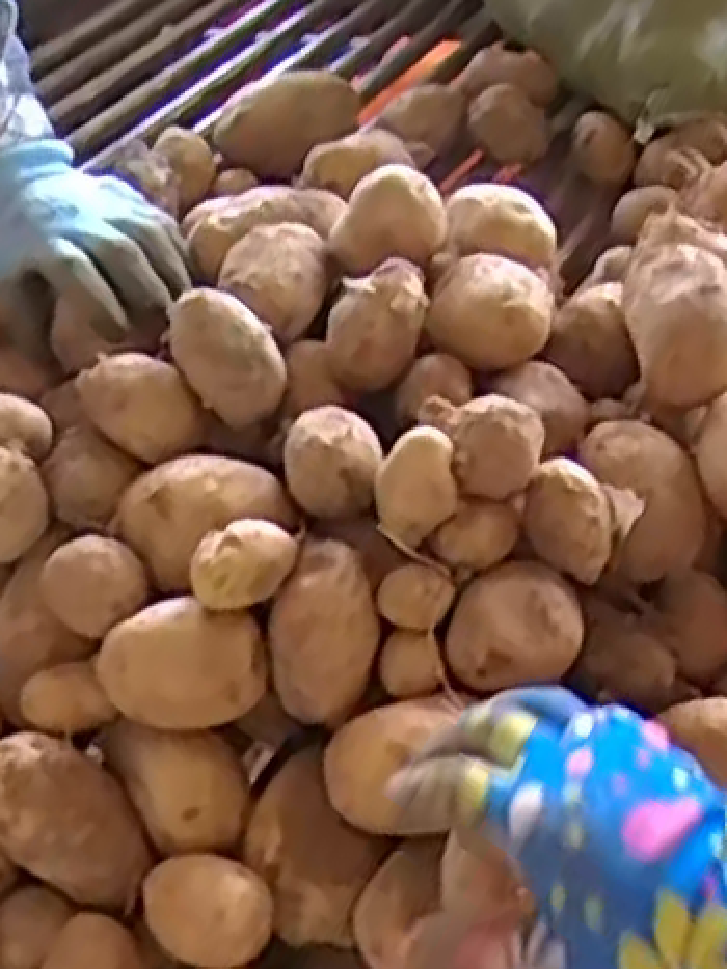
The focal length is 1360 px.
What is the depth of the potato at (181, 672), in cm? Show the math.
Opposite edges: (94, 665), (267, 667)
True size ≈ 7.4 cm
Apparent size = √((267 − 94)² + (667 − 665)²) = 173 px
Distance = focal length × true size / apparent size = 1360 × 7.4 / 173 = 58.2 cm
